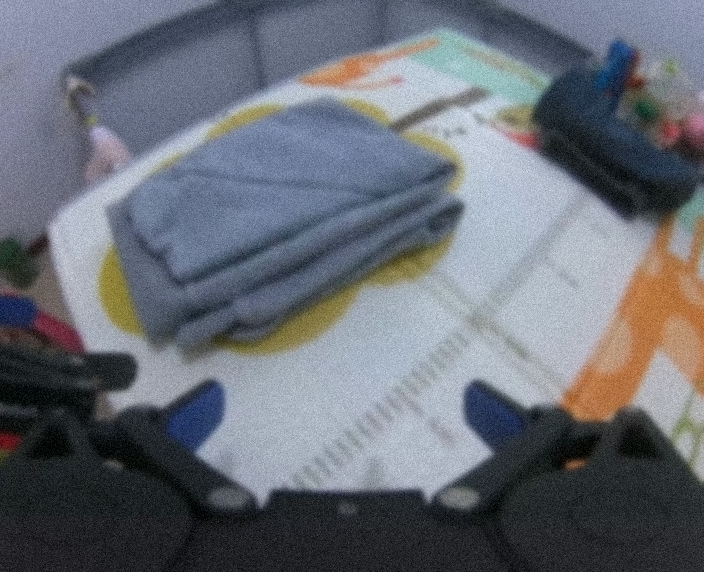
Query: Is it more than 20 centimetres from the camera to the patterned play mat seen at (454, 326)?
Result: yes
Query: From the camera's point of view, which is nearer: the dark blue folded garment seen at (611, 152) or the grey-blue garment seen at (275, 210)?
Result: grey-blue garment
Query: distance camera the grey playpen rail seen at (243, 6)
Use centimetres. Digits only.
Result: 123.8
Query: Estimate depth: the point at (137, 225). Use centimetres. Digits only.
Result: 32.1
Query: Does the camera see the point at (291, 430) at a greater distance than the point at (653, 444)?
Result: yes
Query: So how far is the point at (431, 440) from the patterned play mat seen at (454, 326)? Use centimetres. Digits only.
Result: 10.9
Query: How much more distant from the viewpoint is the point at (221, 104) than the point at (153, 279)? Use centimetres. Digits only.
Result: 122.0
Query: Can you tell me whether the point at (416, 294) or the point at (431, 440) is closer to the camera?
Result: point at (431, 440)
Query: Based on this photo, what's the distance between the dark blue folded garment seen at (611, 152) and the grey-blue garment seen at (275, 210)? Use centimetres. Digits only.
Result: 46.0
